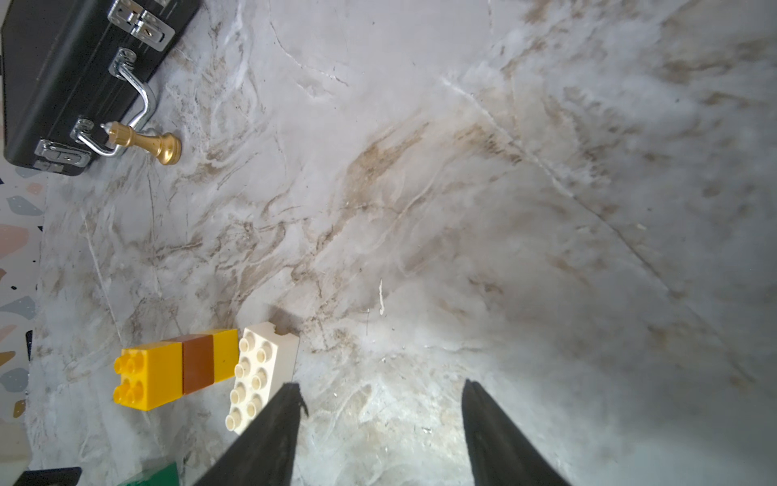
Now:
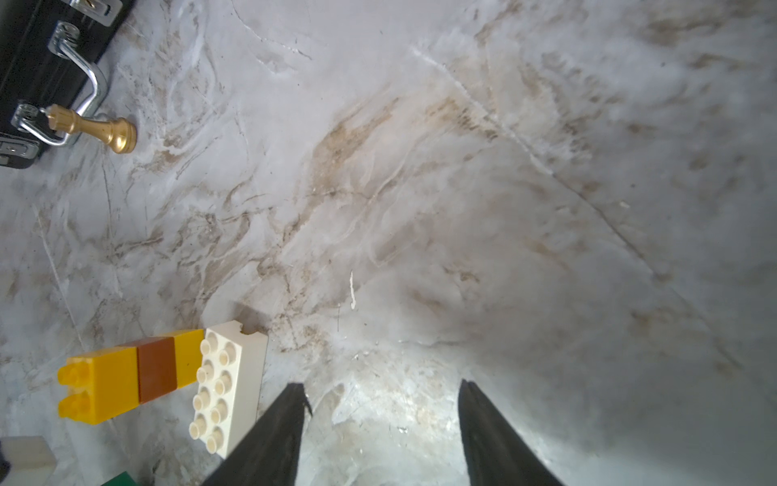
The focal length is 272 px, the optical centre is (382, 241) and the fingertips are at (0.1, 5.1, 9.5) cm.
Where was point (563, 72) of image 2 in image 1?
[583, 104]
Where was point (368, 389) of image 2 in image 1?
[394, 391]
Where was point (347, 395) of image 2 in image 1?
[374, 396]
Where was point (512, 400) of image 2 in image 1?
[533, 405]
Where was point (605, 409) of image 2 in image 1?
[623, 417]
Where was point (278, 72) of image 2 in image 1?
[316, 96]
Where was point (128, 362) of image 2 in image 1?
[175, 355]
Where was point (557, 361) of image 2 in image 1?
[577, 370]
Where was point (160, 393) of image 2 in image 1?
[200, 386]
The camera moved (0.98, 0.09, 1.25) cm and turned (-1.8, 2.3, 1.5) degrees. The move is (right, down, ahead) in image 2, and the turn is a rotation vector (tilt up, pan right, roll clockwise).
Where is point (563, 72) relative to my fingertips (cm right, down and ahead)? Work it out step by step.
Same point in image 1: (583, 104)
Lens distortion: small
Corrected for the turn = (583, 104) rotated by (1.8, -2.3, -1.5) degrees = (566, 92)
Parallax in y = 92 - 72 = 20 px
Pixels from centre = 92 - 241 = -149 px
Depth = (focal length · move down - pixels from centre · move ahead) / parallax = (272 · 0.09 - (-149) · 1.25) / 20 = (24.48 - (-186.25)) / 20 = 210.73 / 20 = 10.5 cm
Right of the camera ≈ 7.0 cm
Down from the camera ≈ -6.1 cm
Offset = (right, down, depth) - fingertips = (7.0, -6.1, 10.5) - (0.1, 5.1, 9.5) = (6.9, -11.2, 1.0) cm
Is that point where the fingertips would close? no
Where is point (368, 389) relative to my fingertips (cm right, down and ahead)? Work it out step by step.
Same point in image 1: (394, 391)
Lens distortion: small
Corrected for the turn = (394, 391) rotated by (1.8, -2.3, -1.5) degrees = (387, 380)
Parallax in x = 387 - 368 = 19 px
Pixels from centre = 387 - 382 = 5 px
Depth = (focal length · move right - pixels from centre · move ahead) / parallax = (272 · 0.98 - 5 · 1.25) / 19 = (266.56 - 6.25) / 19 = 260.31 / 19 = 13.7 cm
Right of the camera ≈ -0.7 cm
Down from the camera ≈ 7.0 cm
Offset = (right, down, depth) - fingertips = (-0.7, 7.0, 13.7) - (0.1, 5.1, 9.5) = (-0.8, 1.9, 4.2) cm
Is that point where the fingertips would close? no
